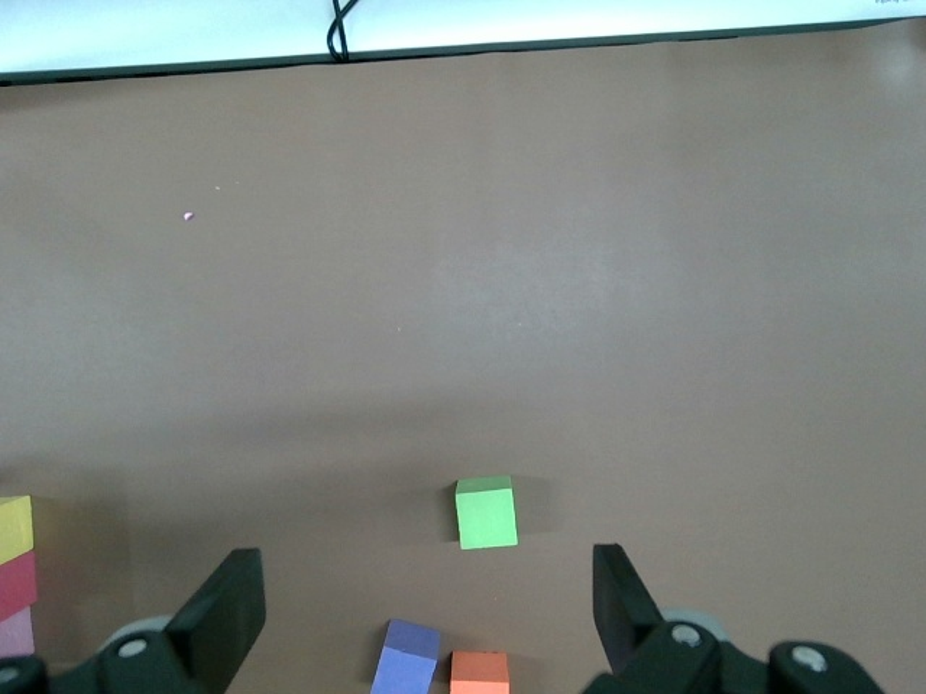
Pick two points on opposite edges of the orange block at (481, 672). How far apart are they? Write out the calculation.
Actual span ~ 6.2 cm
Edges: (452, 672), (508, 672)
Apparent span = 508 - 452 = 56 px
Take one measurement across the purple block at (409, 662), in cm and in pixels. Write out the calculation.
Actual span ~ 5.9 cm
Edges: (380, 655), (435, 669)
Apparent span = sqrt((435 - 380)**2 + (669 - 655)**2) = 57 px
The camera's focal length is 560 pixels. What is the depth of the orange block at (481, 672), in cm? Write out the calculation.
Distance = focal length * actual span / apparent span = 560 * 6.2 / 56 = 62.0 cm
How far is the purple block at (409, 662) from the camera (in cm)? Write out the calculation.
Distance = focal length * actual span / apparent span = 560 * 5.9 / 57 = 58.0 cm
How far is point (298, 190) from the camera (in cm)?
63.3
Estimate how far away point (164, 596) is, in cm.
63.8
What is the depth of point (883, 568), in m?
0.641
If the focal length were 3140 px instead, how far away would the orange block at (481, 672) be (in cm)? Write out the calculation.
Distance = focal length * actual span / apparent span = 3140 * 6.2 / 56 = 347.6 cm
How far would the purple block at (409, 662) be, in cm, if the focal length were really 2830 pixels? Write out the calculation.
Distance = focal length * actual span / apparent span = 2830 * 5.9 / 57 = 292.9 cm
